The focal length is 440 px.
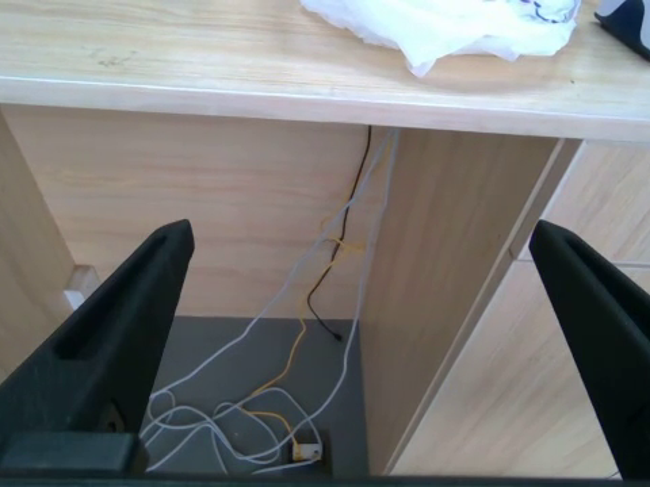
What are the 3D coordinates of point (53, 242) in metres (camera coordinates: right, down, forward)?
(-0.614, -0.001, 1.024)

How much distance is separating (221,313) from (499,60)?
3.511ft

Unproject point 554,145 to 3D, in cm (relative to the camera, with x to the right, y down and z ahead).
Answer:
(17.9, -7.7, 35.0)

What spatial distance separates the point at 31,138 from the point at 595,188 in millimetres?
962

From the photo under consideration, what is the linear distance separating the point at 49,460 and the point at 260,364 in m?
1.17

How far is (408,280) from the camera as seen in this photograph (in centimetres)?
76.9

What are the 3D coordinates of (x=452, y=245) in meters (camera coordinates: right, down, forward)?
(0.161, 0.003, 0.567)

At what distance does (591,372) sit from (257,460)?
42.51 inches

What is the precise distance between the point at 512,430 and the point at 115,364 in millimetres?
755

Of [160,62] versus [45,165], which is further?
[45,165]

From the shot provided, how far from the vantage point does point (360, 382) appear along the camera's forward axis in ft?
3.85

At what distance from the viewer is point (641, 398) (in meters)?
0.09

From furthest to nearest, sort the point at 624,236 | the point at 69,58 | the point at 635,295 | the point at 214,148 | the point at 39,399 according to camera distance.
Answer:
the point at 214,148, the point at 624,236, the point at 69,58, the point at 635,295, the point at 39,399

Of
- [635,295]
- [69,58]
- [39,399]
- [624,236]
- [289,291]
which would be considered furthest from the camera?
[289,291]

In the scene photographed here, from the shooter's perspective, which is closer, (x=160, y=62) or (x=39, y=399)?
(x=39, y=399)

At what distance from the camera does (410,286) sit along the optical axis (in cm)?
74.8

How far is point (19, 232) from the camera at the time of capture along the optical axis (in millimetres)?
904

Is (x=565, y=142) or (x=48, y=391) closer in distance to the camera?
(x=48, y=391)

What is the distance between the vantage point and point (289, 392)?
3.772ft

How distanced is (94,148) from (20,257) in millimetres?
266

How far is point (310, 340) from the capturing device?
1244 mm

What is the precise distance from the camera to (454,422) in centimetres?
67.6

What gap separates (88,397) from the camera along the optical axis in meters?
0.07
